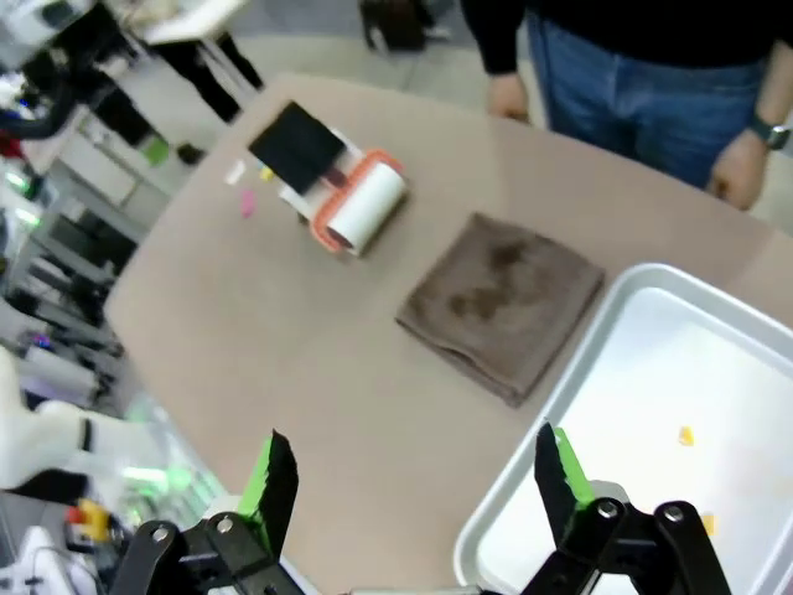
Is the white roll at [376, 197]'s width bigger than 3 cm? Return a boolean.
true
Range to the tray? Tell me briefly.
Roughly 37.4 cm from the viewpoint.
